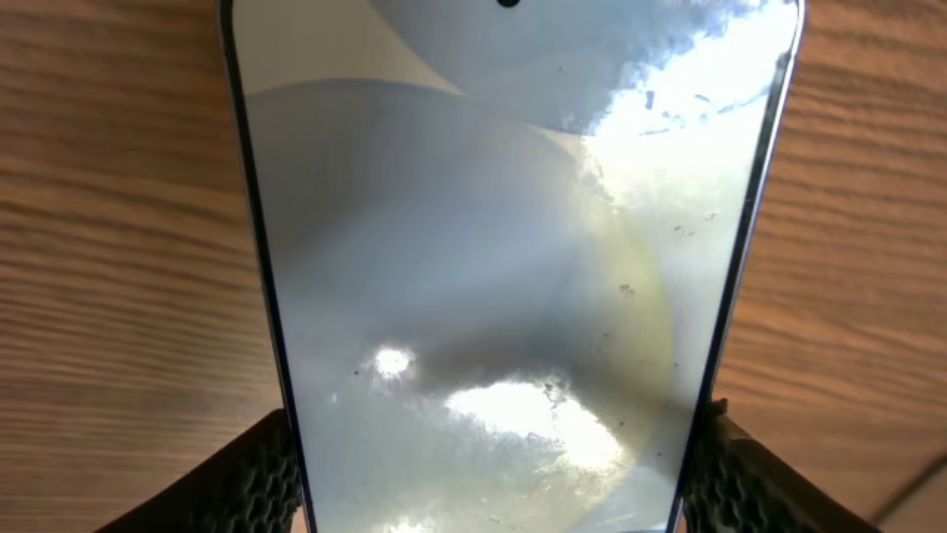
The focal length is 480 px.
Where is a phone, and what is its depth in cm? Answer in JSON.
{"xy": [508, 148], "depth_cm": 6.7}
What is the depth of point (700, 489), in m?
0.096
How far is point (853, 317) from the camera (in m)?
0.222
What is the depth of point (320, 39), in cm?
6.3
